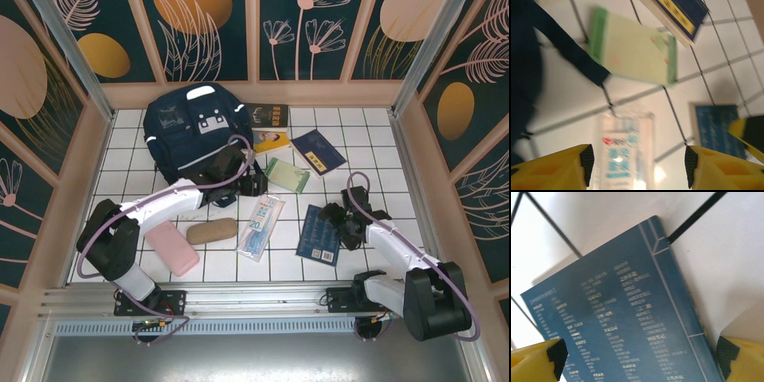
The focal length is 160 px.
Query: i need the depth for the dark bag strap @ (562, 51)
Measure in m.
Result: 0.199 m
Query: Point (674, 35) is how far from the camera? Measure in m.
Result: 0.299 m
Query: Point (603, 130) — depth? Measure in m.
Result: 0.206 m
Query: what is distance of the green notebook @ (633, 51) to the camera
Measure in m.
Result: 0.234 m
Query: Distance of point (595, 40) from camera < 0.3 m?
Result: yes
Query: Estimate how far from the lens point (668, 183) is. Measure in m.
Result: 0.234 m
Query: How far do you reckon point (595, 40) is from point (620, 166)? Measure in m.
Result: 0.171 m
